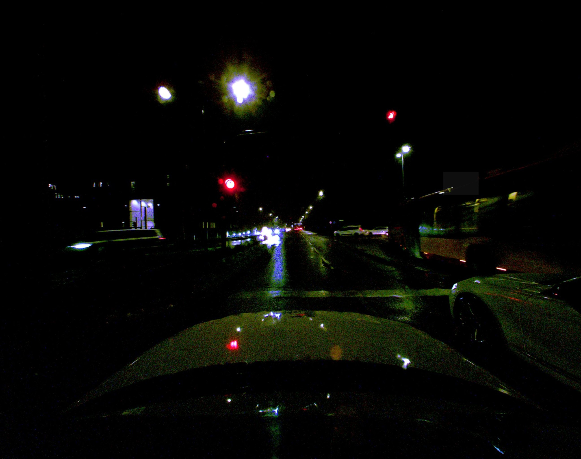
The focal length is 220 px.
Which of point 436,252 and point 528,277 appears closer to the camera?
point 528,277

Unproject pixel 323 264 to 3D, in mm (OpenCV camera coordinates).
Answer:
(1241, 1529, 9356)

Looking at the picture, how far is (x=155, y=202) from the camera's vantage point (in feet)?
140

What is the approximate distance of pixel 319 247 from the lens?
56.8 ft

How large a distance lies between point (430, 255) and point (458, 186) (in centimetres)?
289

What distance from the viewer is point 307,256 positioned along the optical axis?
39.7 ft

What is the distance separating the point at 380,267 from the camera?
8.28m

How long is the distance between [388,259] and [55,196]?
1073 cm

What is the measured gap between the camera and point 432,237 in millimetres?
8364

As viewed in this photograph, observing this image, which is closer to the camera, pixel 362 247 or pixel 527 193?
pixel 527 193

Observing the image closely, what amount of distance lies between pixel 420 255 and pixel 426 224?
1.40 metres

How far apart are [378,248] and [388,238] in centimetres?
537

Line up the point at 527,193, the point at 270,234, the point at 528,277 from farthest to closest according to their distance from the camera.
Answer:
1. the point at 270,234
2. the point at 527,193
3. the point at 528,277

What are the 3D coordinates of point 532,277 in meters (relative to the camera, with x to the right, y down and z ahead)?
(2.66, 0.54, 2.42)

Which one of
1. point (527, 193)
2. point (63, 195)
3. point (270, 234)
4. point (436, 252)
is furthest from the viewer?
point (270, 234)

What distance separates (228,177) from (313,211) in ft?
201

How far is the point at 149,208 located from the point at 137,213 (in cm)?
145

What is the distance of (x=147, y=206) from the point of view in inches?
1127

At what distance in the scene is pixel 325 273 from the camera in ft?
24.1

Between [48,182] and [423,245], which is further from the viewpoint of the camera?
[423,245]

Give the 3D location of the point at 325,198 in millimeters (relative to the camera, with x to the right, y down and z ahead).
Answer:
(8222, -7890, 58577)

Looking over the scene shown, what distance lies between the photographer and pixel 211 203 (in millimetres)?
62002

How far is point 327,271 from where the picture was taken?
7664 millimetres
